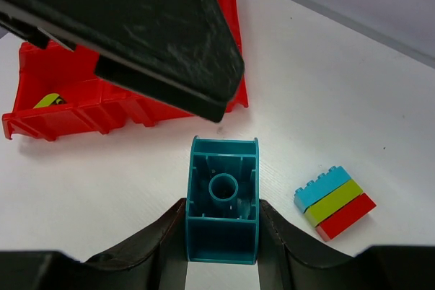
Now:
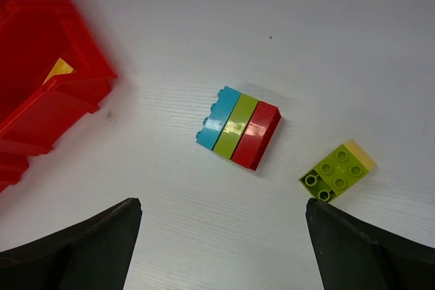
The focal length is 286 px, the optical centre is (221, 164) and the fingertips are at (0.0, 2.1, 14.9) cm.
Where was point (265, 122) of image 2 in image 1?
[360, 212]
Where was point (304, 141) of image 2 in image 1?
[377, 242]
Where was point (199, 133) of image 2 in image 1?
[300, 190]
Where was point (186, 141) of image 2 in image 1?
[278, 187]
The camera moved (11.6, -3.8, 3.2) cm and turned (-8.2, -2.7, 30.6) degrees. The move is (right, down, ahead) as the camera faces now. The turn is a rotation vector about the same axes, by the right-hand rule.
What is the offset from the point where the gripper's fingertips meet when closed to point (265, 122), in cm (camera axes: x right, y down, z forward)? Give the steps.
In image 1: (360, 212)
Lens distortion: small
Corrected for the turn = (360, 212) rotated by (8.2, 2.7, -30.6) degrees = (372, 90)
Disparity in x = 372 − 265 = 107 px
Pixels from centre = 372 − 221 = 151 px
Depth = (focal length × move right − pixels from centre × move ahead) ÷ disparity = (286 × 11.6 − 151 × 3.2) ÷ 107 = (3317.6 − 483.2) ÷ 107 = 2834.4 ÷ 107 = 26.5 cm
Right of the camera = (x − centre x) × depth ÷ focal length = (265 − 221) × 26.5 ÷ 286 = 4.1 cm
Down from the camera = (y − centre y) × depth ÷ focal length = (122 − 164) × 26.5 ÷ 286 = -3.9 cm
From the fingertips = (right, down, depth) − fingertips = (4.1, -3.9, 26.5) − (0.0, 2.1, 14.9) = (4.1, -6.0, 11.6) cm
Between the fingers? no
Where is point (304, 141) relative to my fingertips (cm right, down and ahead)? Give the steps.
In image 1: (377, 242)
Lens distortion: small
Corrected for the turn = (377, 242) rotated by (8.2, 2.7, -30.6) degrees = (401, 108)
Disparity in x = 401 − 304 = 97 px
Pixels from centre = 401 − 221 = 180 px
Depth = (focal length × move right − pixels from centre × move ahead) ÷ disparity = (286 × 11.6 − 180 × 3.2) ÷ 97 = (3317.6 − 576) ÷ 97 = 2741.6 ÷ 97 = 28.3 cm
Right of the camera = (x − centre x) × depth ÷ focal length = (304 − 221) × 28.3 ÷ 286 = 8.2 cm
Down from the camera = (y − centre y) × depth ÷ focal length = (141 − 164) × 28.3 ÷ 286 = -2.3 cm
From the fingertips = (right, down, depth) − fingertips = (8.2, -2.3, 28.3) − (0.0, 2.1, 14.9) = (8.2, -4.4, 13.4) cm
Between the fingers? no
